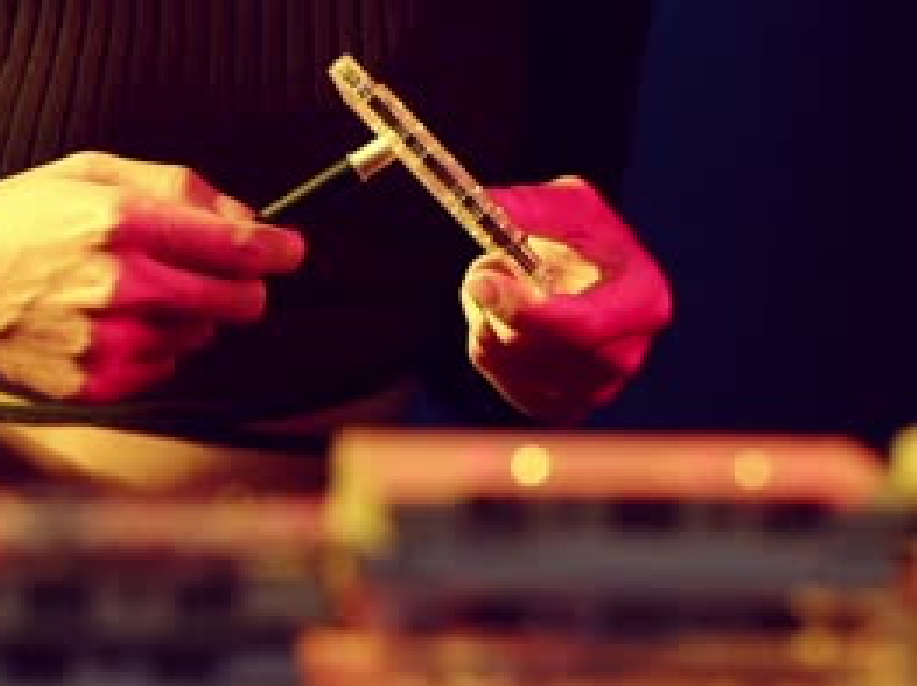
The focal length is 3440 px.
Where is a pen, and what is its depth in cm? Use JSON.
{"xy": [334, 180], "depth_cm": 106.7}
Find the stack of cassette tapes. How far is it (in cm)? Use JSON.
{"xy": [33, 631], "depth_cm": 75.5}
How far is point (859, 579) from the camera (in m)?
0.766
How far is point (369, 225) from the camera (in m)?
1.395
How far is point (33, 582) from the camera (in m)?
0.757
